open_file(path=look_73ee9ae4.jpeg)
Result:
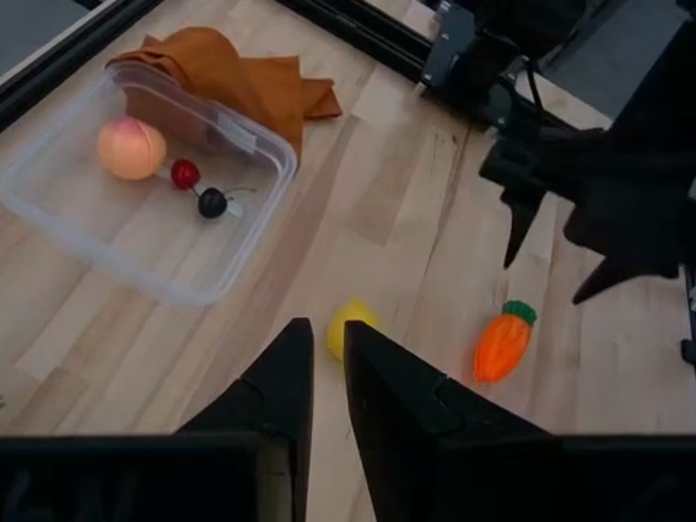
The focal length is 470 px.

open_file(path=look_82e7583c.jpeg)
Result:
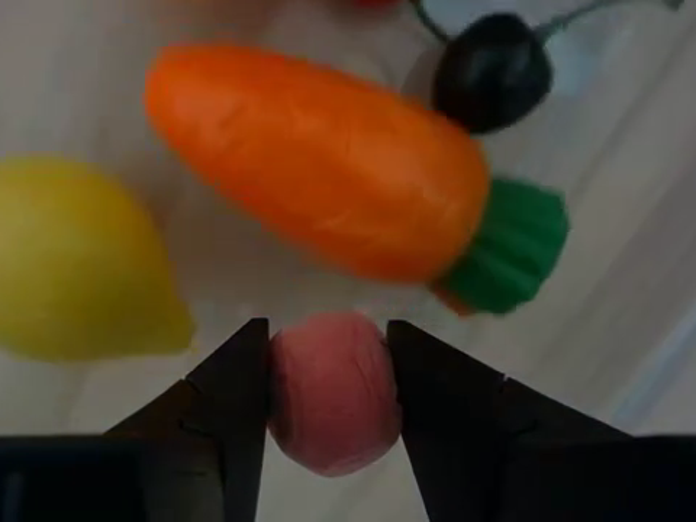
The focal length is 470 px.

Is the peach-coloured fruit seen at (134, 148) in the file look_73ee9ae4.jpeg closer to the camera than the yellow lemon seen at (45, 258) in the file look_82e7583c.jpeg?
no
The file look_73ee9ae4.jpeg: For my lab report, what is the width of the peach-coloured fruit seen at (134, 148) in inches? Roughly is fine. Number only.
2
